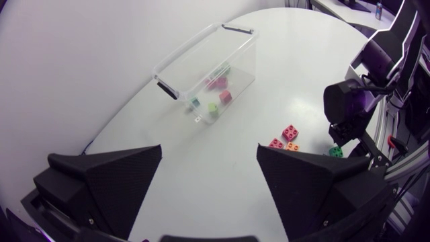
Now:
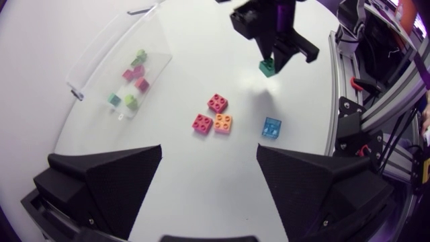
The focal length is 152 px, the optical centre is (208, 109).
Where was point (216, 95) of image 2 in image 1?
[290, 126]
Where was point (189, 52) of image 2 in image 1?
[271, 78]
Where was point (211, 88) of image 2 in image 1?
[287, 118]
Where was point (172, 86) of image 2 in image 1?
[253, 106]
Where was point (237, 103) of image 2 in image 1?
[305, 137]
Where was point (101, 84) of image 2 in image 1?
[201, 91]
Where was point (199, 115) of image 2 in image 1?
[275, 140]
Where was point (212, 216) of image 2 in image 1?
[260, 222]
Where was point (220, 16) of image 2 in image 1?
[298, 49]
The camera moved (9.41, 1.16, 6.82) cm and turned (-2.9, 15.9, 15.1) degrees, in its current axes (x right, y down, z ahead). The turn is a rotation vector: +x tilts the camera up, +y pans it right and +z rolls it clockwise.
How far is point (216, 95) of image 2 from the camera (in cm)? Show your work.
Match in image 1: (290, 126)
Lens distortion: too large to triangulate
Estimated depth ≈ 32.3 cm
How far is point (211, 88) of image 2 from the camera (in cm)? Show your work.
Match in image 1: (287, 118)
Lens distortion: too large to triangulate
Estimated depth ≈ 35.9 cm
